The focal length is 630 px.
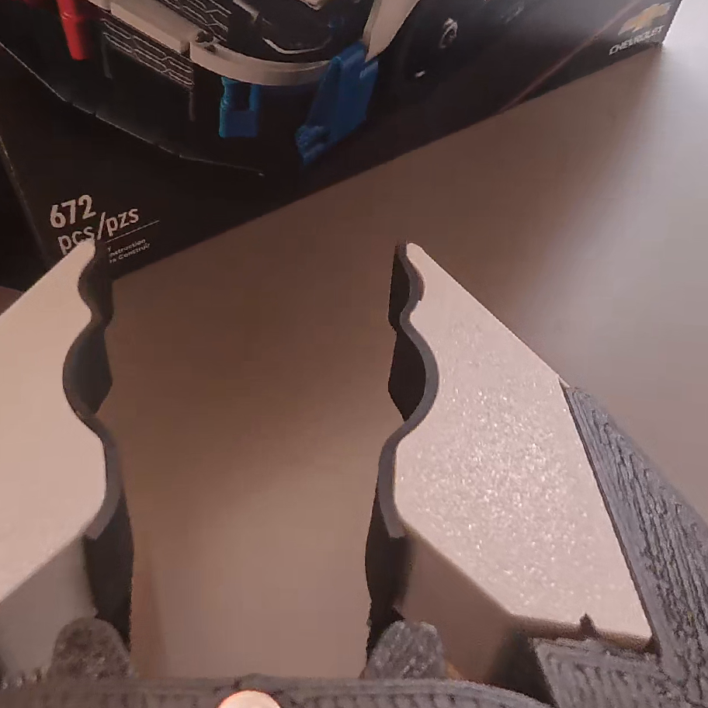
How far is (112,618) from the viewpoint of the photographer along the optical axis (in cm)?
15.8

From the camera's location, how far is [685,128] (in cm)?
33.8

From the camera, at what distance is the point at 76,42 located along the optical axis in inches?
6.69

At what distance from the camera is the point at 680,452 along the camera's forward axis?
0.217 metres

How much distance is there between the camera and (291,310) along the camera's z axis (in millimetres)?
242

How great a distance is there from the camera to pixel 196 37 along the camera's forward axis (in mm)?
193

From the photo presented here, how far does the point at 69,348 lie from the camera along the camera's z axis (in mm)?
92
